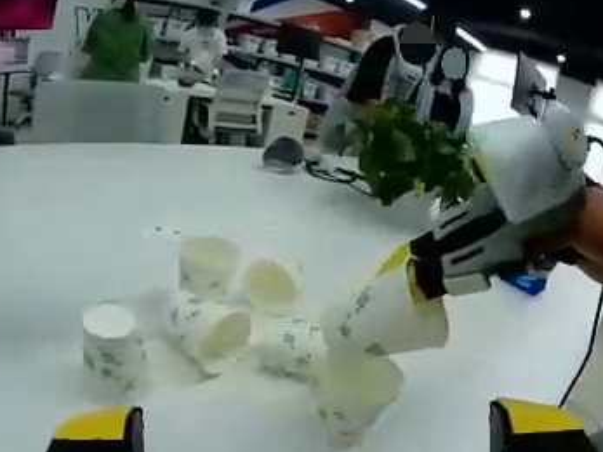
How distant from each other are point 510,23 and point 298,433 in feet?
17.481

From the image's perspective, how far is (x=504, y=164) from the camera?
7.99 inches

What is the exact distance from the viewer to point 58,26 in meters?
3.020

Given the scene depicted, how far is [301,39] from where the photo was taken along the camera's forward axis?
11.035 feet

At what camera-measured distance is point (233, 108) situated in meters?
2.779

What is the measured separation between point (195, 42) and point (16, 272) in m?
3.496

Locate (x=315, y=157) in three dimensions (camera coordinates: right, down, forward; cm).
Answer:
(4.9, -24.7, 130.6)

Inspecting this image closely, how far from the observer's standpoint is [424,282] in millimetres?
271

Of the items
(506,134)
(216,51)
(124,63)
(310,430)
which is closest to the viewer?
(506,134)

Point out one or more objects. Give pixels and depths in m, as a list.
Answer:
- potted plant (409,152): 0.821 m
- round white table (11,219): 0.503 m
- paper cup (390,322): 0.273 m

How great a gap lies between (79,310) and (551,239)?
49.1cm

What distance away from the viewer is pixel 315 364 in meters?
0.359

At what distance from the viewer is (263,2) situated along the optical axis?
4418 millimetres

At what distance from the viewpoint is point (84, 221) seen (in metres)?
0.568

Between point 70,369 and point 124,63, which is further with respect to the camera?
point 124,63

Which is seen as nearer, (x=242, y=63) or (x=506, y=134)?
(x=506, y=134)

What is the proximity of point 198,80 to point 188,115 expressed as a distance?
1.376 ft

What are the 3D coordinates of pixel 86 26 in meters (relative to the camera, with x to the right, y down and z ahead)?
(-2.501, -2.308, 3.244)
